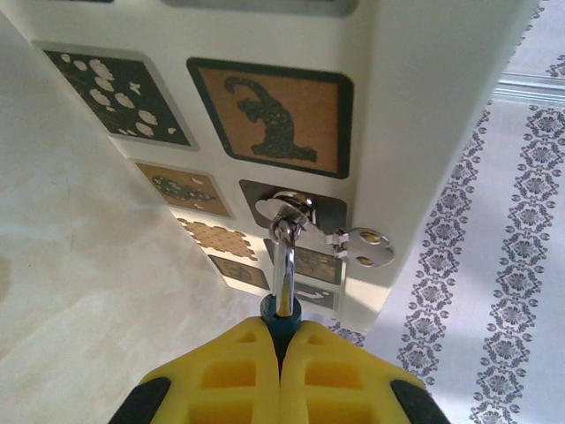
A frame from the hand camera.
The real-world distance between the spot at pixel (149, 258) and the spot at pixel (87, 349) is approximately 3.5 cm.
The real-world distance between the spot at pixel (439, 266) and the spot at pixel (147, 213) is approximately 63.7 cm.
The real-world distance between the spot at pixel (172, 275) and the spot at pixel (85, 205) is approximately 5.9 cm.
In terms of distance to the camera, between the spot at pixel (172, 275) and the spot at pixel (439, 266) the larger belongs to the spot at pixel (439, 266).
